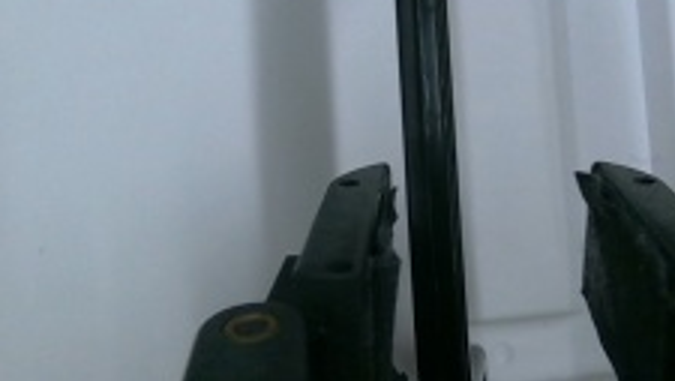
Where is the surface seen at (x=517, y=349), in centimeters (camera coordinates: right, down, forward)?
(7.3, 6.4, 25.6)

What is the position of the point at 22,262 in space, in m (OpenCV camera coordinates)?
(-0.105, 0.024, 0.239)

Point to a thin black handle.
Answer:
(430, 112)

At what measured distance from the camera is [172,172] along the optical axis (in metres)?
0.244

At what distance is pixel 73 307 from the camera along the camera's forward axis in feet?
0.782

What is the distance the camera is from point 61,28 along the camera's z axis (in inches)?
9.63

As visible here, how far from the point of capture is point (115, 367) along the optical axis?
23.7 cm

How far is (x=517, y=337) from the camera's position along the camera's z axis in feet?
0.842

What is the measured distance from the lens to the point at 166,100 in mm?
246

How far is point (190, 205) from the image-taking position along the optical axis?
24.4 centimetres

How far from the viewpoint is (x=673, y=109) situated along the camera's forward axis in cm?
28.3

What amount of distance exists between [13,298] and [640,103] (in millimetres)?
262
